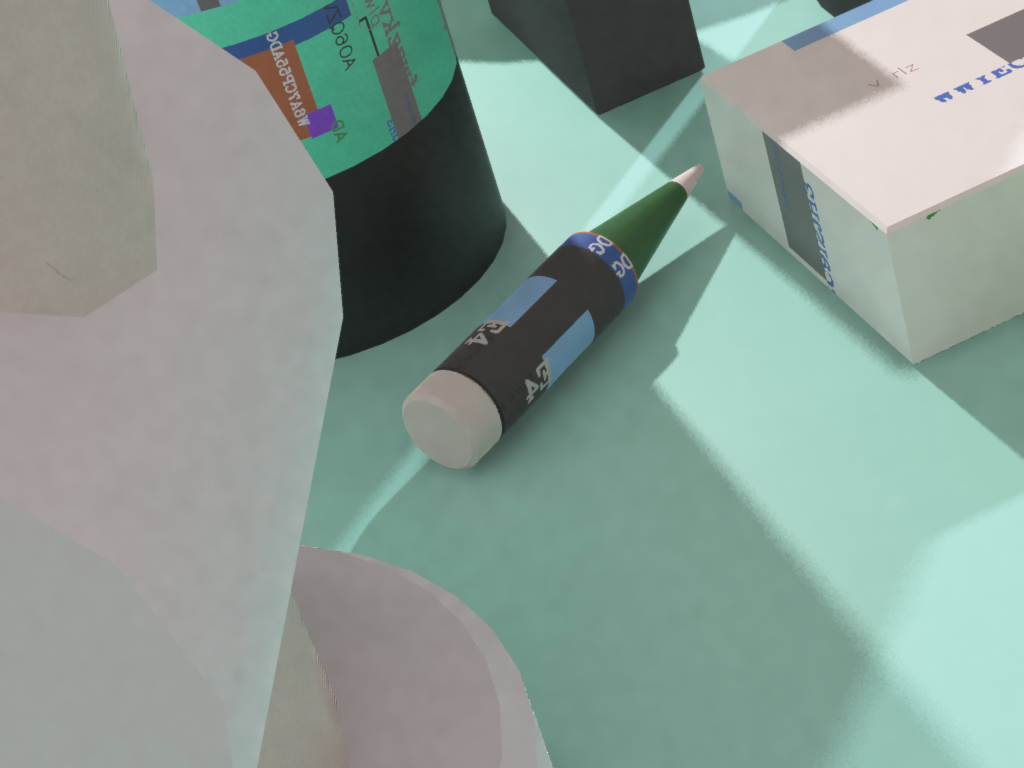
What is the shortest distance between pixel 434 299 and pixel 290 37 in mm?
67

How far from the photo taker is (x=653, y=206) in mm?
482

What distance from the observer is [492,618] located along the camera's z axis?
41.4 centimetres

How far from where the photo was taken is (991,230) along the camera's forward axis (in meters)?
0.431

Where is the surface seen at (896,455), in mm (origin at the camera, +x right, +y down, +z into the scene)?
(67, 12, 420)

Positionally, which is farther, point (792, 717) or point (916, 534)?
point (916, 534)

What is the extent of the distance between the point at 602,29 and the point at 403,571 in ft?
0.635

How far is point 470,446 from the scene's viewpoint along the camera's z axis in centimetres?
44.2

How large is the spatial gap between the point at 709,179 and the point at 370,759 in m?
0.204

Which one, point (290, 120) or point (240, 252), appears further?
point (290, 120)

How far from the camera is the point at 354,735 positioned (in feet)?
1.134

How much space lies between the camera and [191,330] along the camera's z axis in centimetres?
28.4

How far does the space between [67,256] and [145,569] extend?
0.124ft

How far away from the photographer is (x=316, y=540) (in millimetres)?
444

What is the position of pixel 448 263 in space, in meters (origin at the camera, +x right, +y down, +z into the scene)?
(-0.013, -0.024, 0.493)

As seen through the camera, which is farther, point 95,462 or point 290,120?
point 290,120

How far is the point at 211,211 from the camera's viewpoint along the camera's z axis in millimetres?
302
